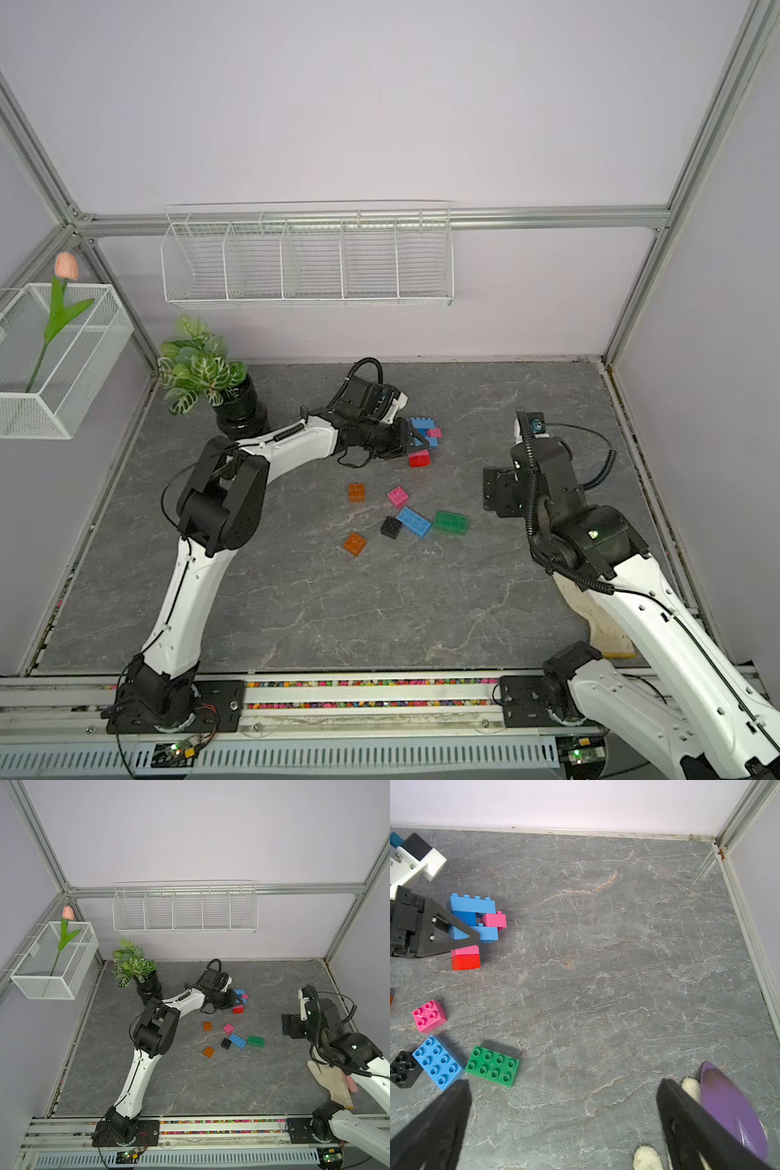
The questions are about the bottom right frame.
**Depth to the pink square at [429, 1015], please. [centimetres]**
30.3 centimetres

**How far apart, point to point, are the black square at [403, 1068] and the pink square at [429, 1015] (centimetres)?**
6.7 centimetres

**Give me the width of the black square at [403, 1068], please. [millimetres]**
37 millimetres

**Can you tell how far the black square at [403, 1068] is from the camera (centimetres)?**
28.1 centimetres

